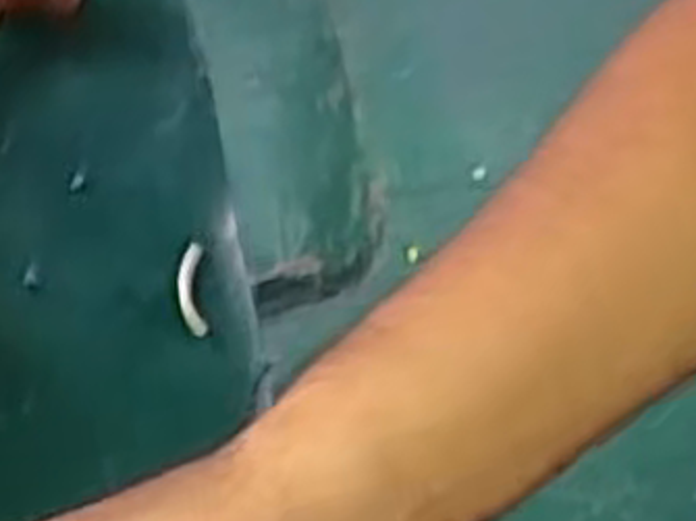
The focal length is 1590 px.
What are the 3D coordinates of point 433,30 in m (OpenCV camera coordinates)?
(0.118, -0.321, 2.255)

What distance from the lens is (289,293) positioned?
182.8cm

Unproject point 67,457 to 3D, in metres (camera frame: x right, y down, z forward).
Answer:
(-0.155, 0.109, 0.869)

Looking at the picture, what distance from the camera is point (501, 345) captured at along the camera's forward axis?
1.341 ft

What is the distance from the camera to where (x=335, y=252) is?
1.871 metres

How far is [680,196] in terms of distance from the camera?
1.436 feet

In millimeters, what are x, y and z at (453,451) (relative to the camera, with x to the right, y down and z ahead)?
(27, 49, 407)

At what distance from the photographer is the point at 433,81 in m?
2.178

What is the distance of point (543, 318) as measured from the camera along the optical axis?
0.416 m

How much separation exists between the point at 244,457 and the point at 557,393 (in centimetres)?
8.8

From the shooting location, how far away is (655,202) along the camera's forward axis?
0.434 metres

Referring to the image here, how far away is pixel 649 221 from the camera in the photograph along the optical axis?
43.4 cm

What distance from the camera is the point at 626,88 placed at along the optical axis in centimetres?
45.3
